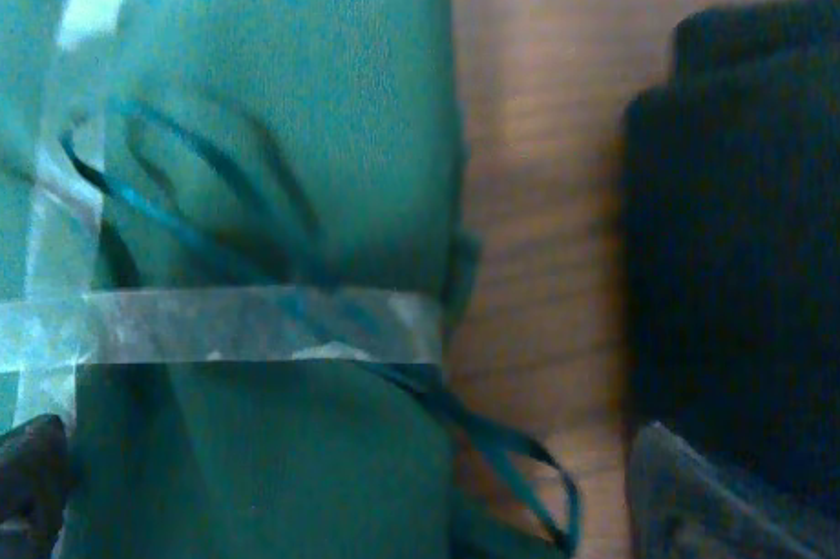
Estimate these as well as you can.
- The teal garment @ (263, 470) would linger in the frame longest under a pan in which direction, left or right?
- Left.
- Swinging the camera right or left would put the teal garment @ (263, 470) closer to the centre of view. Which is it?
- Left.
